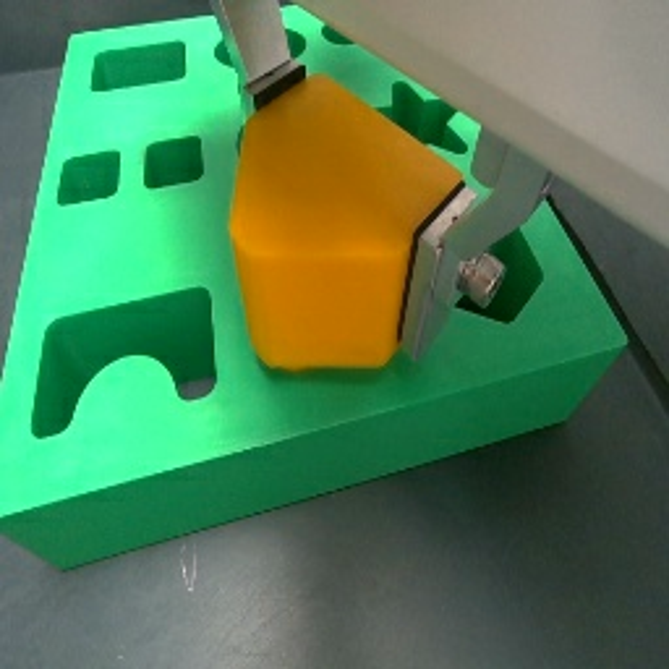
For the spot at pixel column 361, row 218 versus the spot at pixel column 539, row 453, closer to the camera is the spot at pixel column 361, row 218.
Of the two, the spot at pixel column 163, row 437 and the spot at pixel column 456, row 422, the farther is the spot at pixel column 456, row 422.
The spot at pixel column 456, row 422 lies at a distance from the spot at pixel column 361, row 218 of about 78 mm.
